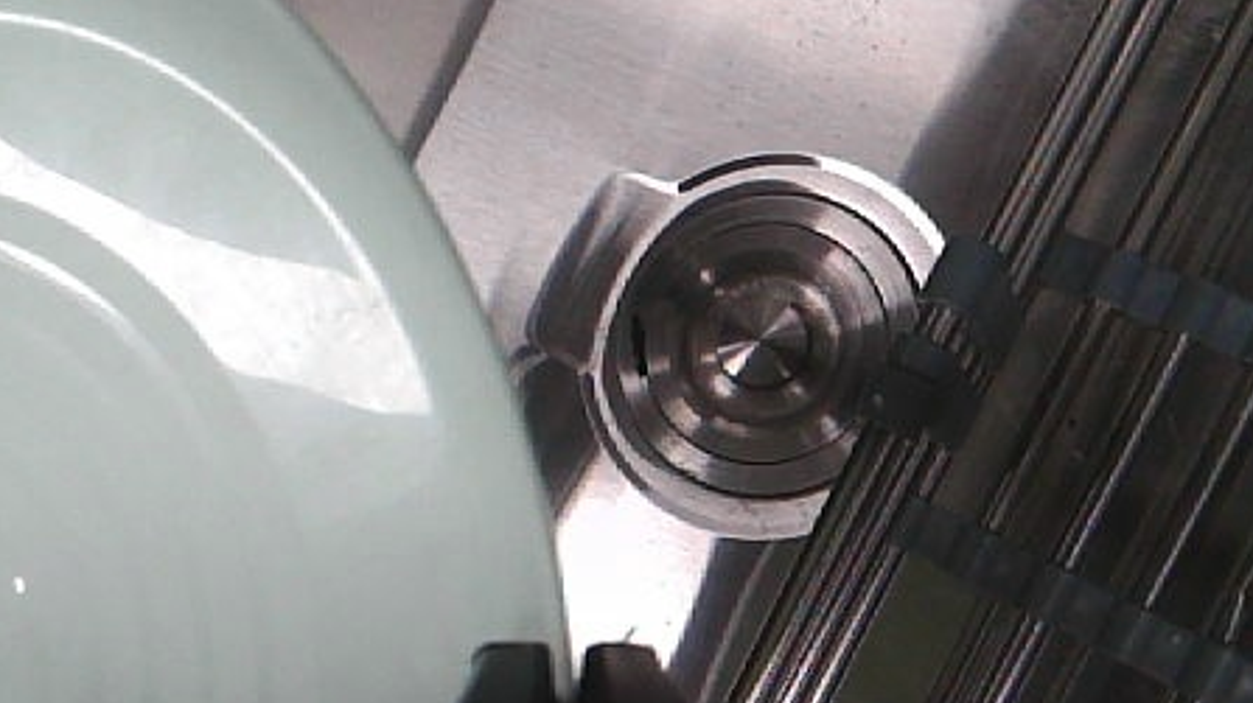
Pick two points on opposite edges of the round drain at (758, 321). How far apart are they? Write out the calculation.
True size ≈ 13.7 cm
Edge pixels: (672, 506), (832, 163)
Size in the image = √((832 - 672)² + (506 - 163)²) = 378 px
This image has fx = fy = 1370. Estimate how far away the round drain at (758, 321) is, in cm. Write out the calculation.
Depth = focal length × true size / size in the image = 1370 × 13.7 / 378 = 49.7 cm
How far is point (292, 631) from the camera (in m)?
0.14
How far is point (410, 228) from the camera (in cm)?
12.5
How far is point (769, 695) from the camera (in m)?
0.30
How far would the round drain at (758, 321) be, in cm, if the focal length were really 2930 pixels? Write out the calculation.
Depth = focal length × true size / size in the image = 2930 × 13.7 / 378 = 106.2 cm
